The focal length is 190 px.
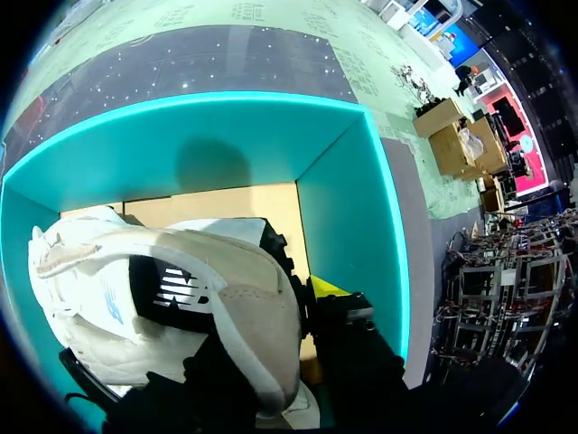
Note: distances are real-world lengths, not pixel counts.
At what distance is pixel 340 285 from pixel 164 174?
0.576 ft

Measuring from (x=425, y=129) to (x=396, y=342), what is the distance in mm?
2219

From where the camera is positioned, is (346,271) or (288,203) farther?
(288,203)

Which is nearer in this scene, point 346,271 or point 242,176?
point 346,271

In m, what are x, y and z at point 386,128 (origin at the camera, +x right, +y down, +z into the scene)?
(0.827, -0.701, 1.447)

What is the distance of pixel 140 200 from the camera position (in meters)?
0.165

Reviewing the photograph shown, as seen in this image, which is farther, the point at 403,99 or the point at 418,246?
the point at 403,99

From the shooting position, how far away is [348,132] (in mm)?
123

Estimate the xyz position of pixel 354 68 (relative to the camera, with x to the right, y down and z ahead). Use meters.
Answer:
(0.637, -1.458, 1.534)

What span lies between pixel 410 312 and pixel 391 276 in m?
0.271

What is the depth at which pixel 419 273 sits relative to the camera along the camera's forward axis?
28.6 centimetres

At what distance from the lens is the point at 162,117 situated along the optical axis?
0.073 metres

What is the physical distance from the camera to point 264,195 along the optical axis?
212 millimetres

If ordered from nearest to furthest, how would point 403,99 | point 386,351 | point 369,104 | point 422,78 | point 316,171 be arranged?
point 386,351 < point 316,171 < point 369,104 < point 403,99 < point 422,78

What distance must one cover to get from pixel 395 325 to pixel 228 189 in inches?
7.73

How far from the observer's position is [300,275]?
210 millimetres

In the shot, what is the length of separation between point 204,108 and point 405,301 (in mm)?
152

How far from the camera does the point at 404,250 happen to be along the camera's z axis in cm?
9.5

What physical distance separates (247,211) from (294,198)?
58mm

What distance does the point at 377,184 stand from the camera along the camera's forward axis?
104mm

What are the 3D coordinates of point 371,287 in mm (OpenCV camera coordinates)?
(53, 54, 114)

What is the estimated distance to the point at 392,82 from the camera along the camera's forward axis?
1718mm

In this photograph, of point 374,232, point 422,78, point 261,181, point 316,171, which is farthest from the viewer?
point 422,78
